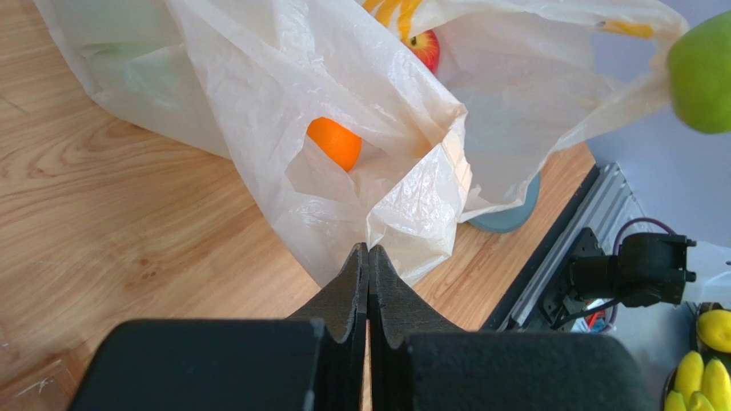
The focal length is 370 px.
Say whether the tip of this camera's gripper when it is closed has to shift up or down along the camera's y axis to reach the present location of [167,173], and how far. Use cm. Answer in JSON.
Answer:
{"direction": "up", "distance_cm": 4.8}

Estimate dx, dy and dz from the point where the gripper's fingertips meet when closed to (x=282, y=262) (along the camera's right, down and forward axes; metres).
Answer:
(-0.079, 0.030, 0.189)

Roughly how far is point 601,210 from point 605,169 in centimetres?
13.0

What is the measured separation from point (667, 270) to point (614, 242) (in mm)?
246

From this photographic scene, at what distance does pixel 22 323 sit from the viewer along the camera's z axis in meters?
0.238

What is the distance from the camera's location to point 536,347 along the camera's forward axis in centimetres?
3.3

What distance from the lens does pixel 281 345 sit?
32mm

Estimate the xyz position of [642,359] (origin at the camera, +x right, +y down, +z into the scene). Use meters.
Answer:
(0.468, 0.259, 0.631)

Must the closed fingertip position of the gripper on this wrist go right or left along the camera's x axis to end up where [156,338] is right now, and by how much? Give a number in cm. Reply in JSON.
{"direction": "left", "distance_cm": 1.8}

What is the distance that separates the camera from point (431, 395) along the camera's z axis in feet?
0.101

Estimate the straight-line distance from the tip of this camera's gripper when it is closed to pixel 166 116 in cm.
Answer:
21.5

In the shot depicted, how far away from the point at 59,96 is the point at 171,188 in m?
0.100

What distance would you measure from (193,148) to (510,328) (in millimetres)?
428

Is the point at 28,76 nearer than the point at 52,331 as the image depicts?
No

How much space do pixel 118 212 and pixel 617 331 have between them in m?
0.712

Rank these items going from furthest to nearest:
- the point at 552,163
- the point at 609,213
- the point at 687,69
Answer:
1. the point at 609,213
2. the point at 552,163
3. the point at 687,69

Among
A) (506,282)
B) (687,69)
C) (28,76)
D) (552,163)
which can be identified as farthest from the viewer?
(552,163)

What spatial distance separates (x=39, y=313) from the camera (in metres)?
0.243

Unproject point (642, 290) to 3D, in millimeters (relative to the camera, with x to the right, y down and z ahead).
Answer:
(337, 101, 455)

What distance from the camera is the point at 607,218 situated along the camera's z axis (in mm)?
675

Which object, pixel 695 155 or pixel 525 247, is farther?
pixel 695 155

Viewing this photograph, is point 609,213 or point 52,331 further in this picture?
point 609,213

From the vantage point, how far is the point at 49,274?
0.250 m

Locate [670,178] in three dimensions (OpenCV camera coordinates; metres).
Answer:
(0.569, -0.058, 0.696)

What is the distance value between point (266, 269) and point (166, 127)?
14.2 centimetres

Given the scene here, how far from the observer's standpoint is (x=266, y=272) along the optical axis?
328 millimetres

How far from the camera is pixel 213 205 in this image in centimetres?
31.6
